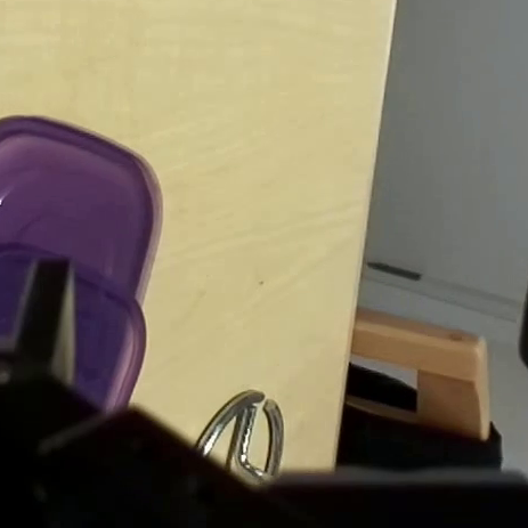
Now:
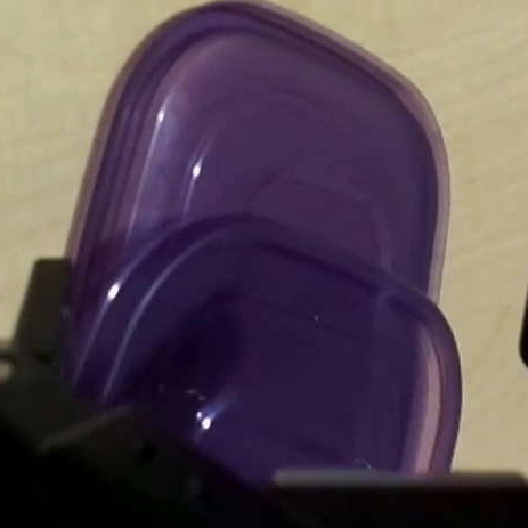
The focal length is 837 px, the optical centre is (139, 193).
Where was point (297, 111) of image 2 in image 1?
[58, 178]
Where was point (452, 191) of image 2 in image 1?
[168, 217]
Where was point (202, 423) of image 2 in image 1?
out of view
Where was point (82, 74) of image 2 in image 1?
out of view
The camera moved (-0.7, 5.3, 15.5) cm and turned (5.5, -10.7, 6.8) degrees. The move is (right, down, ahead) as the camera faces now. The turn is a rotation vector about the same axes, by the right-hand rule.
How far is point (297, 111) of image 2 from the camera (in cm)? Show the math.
Same point in image 1: (58, 178)
Lens distortion: small
Corrected for the turn = (58, 178) rotated by (-5.5, 10.7, -6.8) degrees = (218, 259)
Disparity in y = 259 - 111 = 148 px
Pixels from centre = 259 - 193 = 66 px
Depth = (focal length · move down - pixels from centre · move ahead) / disparity = (837 · 5.3 - 66 · 15.5) / 148 = (4436.1 - 1023) / 148 = 3413.1 / 148 = 23.1 cm
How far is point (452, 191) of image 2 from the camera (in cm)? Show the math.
Same point in image 1: (168, 217)
Lens distortion: small
Corrected for the turn = (168, 217) rotated by (-5.5, 10.7, -6.8) degrees = (336, 286)
Disparity in x = 336 - 452 = -116 px
Pixels from centre = 336 - 139 = 197 px
Depth = (focal length · move right - pixels from centre · move ahead) / disparity = (837 · (-0.7) - 197 · 15.5) / (-116) = (-585.9 - 3053.5) / (-116) = -3639.4 / (-116) = 31.4 cm
